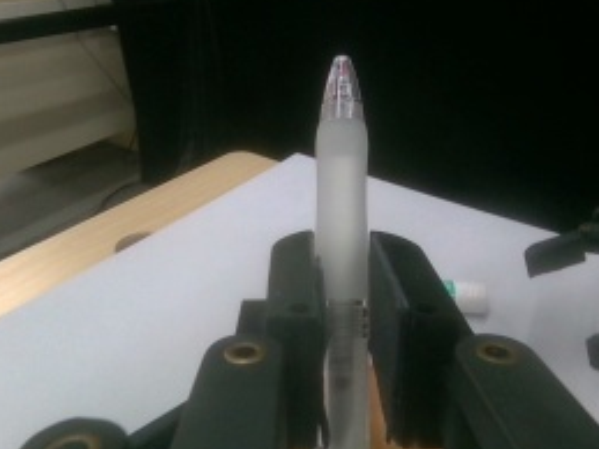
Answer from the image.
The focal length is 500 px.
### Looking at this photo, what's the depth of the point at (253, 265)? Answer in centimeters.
45.0

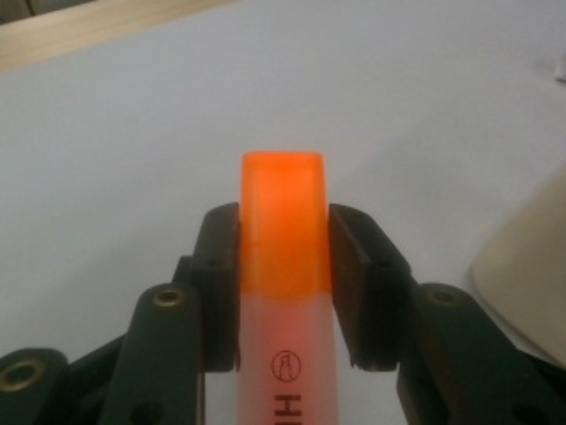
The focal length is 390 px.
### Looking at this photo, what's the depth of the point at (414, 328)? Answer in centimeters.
7.0

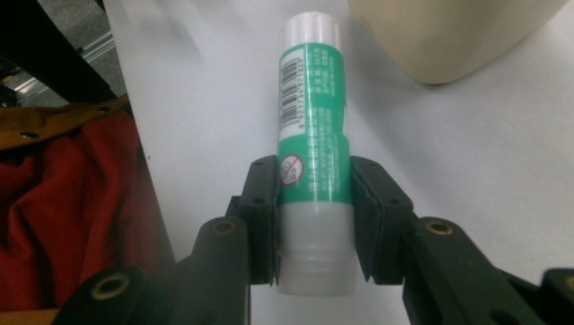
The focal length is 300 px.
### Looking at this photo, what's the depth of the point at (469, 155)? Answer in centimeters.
13.9

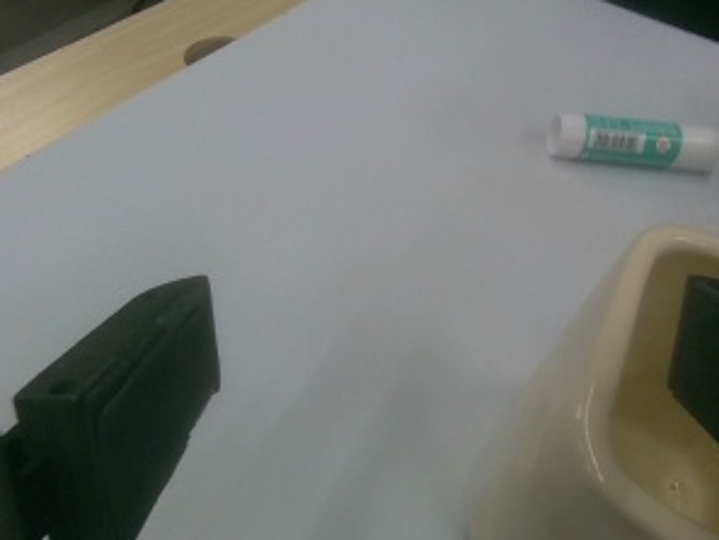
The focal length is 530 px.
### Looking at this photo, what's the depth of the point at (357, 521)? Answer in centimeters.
18.7

